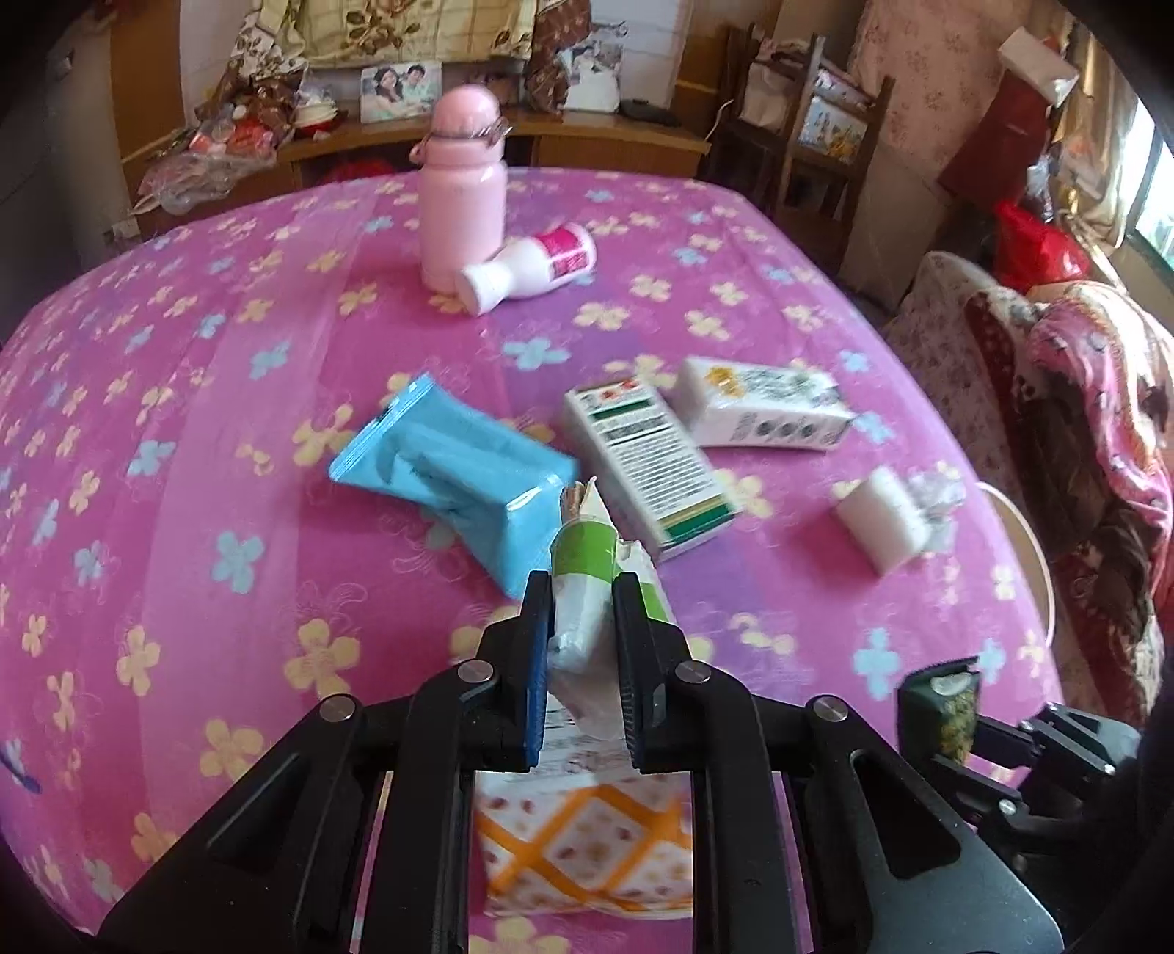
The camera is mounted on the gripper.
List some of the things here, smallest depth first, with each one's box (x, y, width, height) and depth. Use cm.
1. blue tissue pack: [329, 374, 248, 226]; 20.3 cm
2. white tissue roll: [836, 466, 95, 109]; 22.2 cm
3. white carton box: [564, 377, 176, 182]; 22.2 cm
4. white carton box: [671, 357, 185, 94]; 24.3 cm
5. pink water bottle: [410, 84, 100, 210]; 26.1 cm
6. white plastic bottle: [456, 223, 141, 93]; 31.0 cm
7. wooden chair: [706, 28, 189, 246]; 118.1 cm

